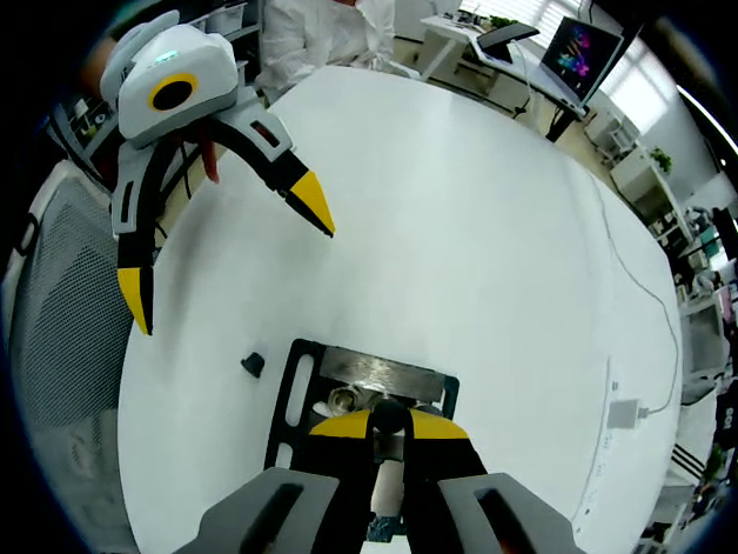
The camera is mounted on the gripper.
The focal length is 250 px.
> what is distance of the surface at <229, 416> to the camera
0.153 meters from the camera.
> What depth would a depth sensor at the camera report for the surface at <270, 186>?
It's roughly 0.150 meters from the lens.
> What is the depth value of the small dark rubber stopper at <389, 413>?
I'd say 0.113 meters.
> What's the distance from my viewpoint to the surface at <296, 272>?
The surface at <296, 272> sits about 0.205 meters away.
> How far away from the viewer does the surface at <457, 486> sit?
About 0.045 meters from the camera.
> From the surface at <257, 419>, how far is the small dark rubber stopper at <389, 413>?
Approximately 0.114 meters.
